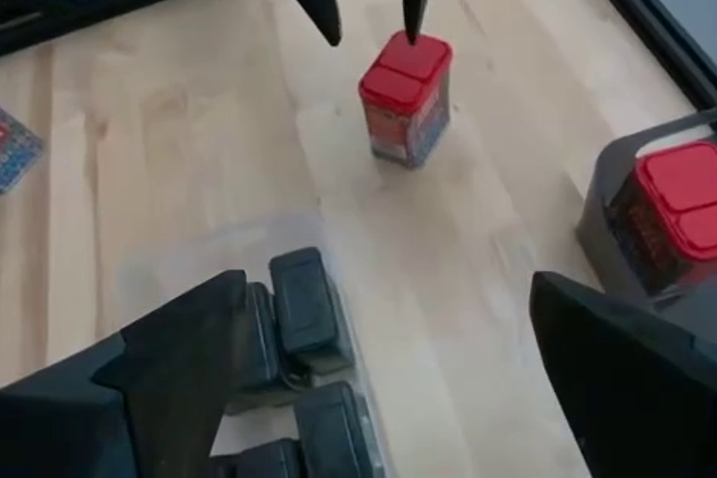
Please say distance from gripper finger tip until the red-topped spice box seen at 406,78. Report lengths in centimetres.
Approximately 25.2 centimeters

